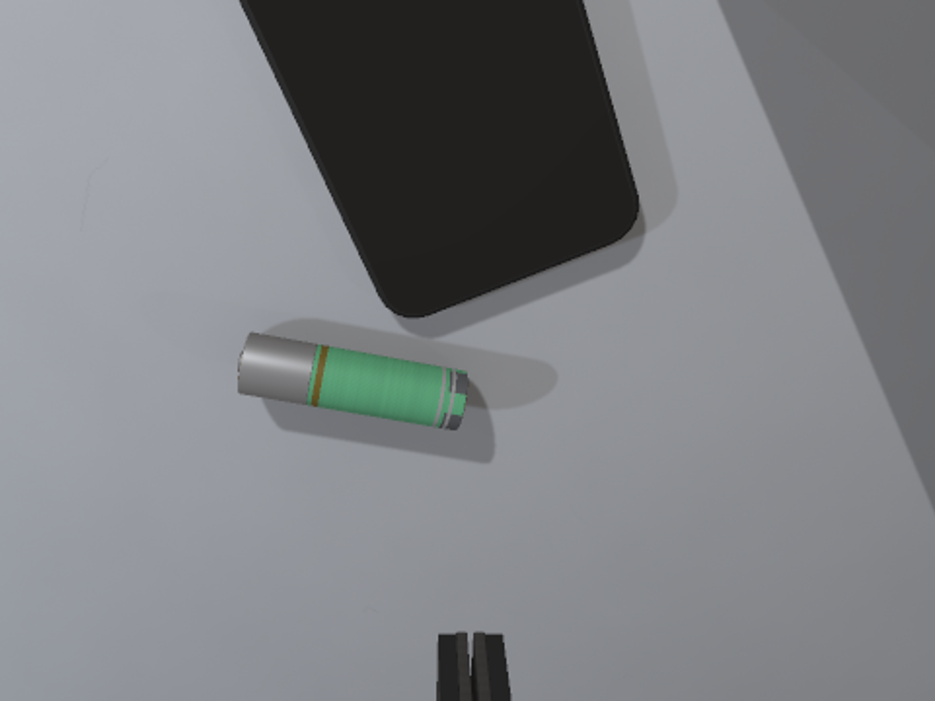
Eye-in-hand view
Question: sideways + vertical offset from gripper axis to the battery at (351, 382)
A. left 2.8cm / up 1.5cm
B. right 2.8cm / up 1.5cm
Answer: A. left 2.8cm / up 1.5cm

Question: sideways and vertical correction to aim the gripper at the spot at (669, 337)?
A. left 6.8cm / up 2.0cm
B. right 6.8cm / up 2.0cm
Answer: B. right 6.8cm / up 2.0cm

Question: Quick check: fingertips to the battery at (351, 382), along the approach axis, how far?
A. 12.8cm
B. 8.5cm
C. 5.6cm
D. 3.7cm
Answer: B. 8.5cm

